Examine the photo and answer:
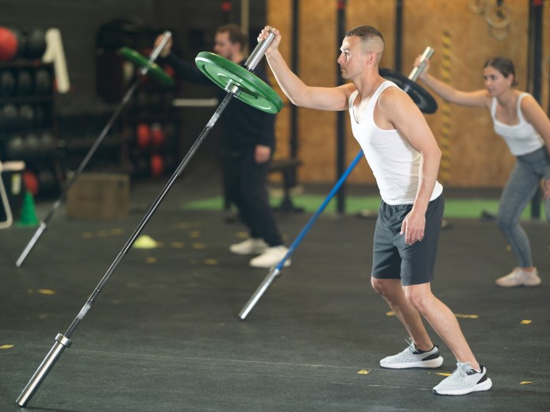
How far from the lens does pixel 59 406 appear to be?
284 inches

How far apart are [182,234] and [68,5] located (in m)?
6.79

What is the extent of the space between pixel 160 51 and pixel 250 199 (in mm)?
1483

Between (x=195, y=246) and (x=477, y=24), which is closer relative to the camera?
(x=195, y=246)

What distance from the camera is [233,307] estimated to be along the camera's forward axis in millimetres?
10740

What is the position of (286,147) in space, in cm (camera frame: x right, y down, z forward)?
(14, -71, 2330)

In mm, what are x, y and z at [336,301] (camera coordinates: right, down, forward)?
(351, 549, 10974)

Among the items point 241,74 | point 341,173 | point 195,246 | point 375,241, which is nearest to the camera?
point 241,74

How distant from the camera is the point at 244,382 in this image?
25.7 feet

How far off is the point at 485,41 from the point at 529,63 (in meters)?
4.34

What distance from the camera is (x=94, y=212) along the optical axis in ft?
57.2

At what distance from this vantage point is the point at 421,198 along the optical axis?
7.10 m

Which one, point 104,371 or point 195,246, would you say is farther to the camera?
point 195,246

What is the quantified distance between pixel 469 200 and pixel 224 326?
10.9 metres

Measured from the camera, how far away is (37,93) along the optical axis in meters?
19.4

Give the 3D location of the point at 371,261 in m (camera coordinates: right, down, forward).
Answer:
(0.67, 0.39, 13.38)

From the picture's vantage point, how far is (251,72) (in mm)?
6881

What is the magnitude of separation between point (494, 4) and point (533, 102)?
10018 millimetres

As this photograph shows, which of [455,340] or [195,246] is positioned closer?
[455,340]

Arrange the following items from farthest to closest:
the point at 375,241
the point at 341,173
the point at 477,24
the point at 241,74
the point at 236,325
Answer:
1. the point at 477,24
2. the point at 341,173
3. the point at 236,325
4. the point at 375,241
5. the point at 241,74

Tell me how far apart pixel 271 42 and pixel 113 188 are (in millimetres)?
10210

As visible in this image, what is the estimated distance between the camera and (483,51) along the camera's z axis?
71.7 ft

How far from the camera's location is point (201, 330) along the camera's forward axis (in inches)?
379
